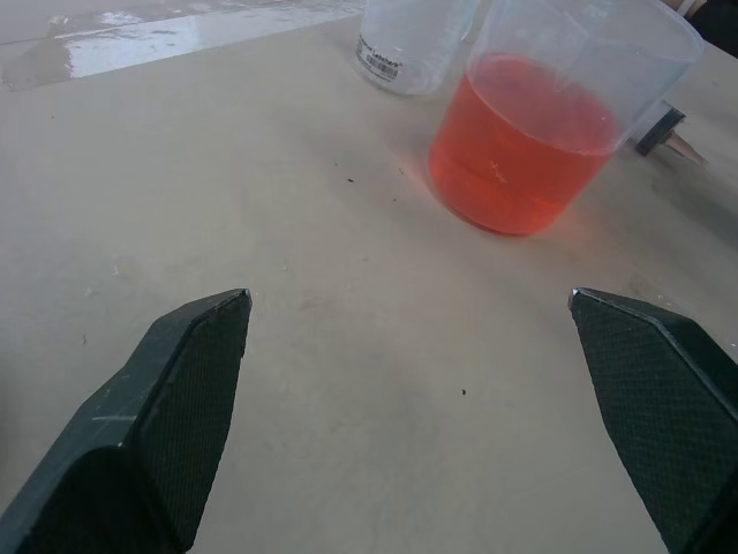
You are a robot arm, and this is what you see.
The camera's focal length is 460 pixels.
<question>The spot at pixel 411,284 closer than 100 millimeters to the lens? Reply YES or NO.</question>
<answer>NO.</answer>
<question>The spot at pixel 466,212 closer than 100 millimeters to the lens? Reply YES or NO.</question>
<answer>NO.</answer>
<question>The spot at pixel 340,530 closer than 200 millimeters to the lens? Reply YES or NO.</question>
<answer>YES.</answer>
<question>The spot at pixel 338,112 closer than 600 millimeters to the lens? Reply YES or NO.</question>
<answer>YES.</answer>
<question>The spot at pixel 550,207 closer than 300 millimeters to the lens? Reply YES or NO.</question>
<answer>YES.</answer>
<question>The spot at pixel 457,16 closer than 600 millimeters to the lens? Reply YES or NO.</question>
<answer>YES.</answer>
